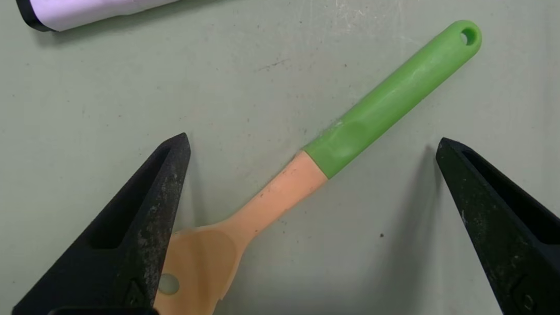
In three-dimensional space, how far apart are the spot at pixel (74, 70) and the spatula @ (322, 165), in centimeters?
Answer: 10.0 cm
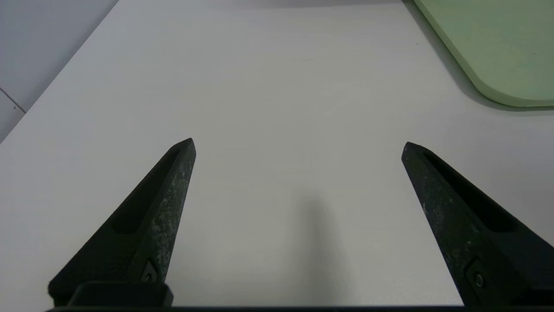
In three-dimensional space, how far apart are the spot at pixel (253, 94) and the spot at pixel (111, 95), in centimeters?
Answer: 14.4 cm
